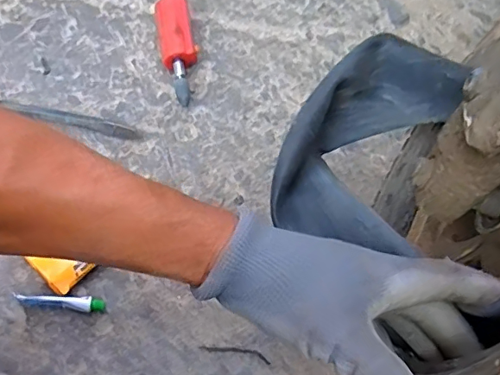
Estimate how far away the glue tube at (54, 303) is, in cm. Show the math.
Edges: (18, 302), (106, 305)
Actual span: about 9.9 cm
Apparent span = sqrt((106 - 18)^2 + (305 - 302)^2) = 88 px
Focal length: about 510 px
Distance = focal length * actual span / apparent span = 510 * 9.9 / 88 = 57.4 cm
